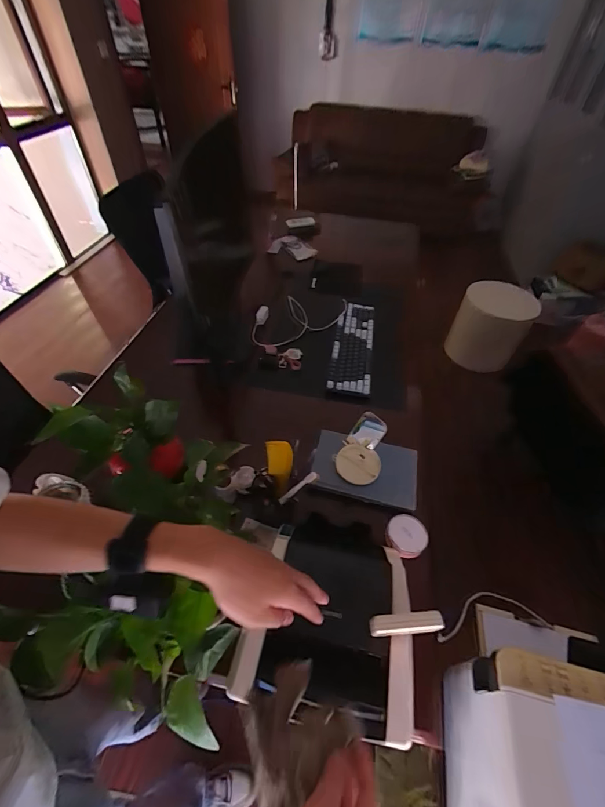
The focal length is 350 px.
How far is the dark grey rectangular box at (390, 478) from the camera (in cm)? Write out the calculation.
Endpoints: (311, 459), (416, 483)
Actual size ≈ 24.5 cm
Size in pixels = √((416 − 311)² + (483 − 459)²) = 108 px
Distance = focal length × actual size ÷ size in pixels = 350 × 24.5 ÷ 108 = 79.4 cm
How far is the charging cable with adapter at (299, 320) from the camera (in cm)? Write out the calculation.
Endpoints: (252, 342), (346, 301)
Actual size ≈ 35.0 cm
Size in pixels = √((346 − 252)² + (342 − 301)²) = 103 px
Distance = focal length × actual size ÷ size in pixels = 350 × 35.0 ÷ 103 = 118.9 cm
